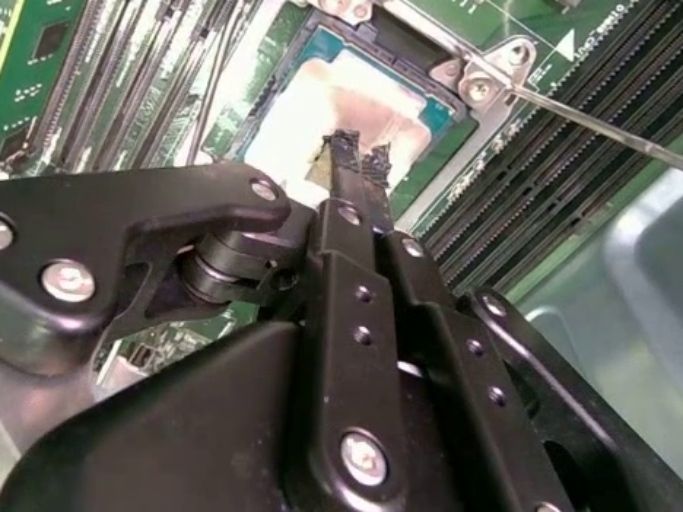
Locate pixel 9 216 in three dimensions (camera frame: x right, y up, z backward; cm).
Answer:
(-4.3, 0.5, -7.1)

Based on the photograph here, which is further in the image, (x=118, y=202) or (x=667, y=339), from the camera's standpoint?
(x=667, y=339)

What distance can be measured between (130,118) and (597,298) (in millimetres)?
152

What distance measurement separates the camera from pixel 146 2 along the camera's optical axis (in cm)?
14.2

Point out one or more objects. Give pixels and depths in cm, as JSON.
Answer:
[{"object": "thin locking lever rod", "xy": [623, 137], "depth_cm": 11.9}]

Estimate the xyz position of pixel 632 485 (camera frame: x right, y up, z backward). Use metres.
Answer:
(0.043, -0.034, -0.090)

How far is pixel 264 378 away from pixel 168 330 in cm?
15.5

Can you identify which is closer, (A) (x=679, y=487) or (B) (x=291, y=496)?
(B) (x=291, y=496)

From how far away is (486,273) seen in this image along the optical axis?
7.92 inches

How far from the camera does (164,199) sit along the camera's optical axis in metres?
0.093

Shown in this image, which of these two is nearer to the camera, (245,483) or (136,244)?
(245,483)

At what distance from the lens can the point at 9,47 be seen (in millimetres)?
121

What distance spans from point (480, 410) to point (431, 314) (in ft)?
0.076

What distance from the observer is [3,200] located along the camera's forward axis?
0.073 meters

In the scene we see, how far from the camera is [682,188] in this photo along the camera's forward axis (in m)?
0.179

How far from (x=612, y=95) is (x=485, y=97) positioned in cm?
3.5

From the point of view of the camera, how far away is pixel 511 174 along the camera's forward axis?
0.177m

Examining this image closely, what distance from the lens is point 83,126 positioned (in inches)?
6.41
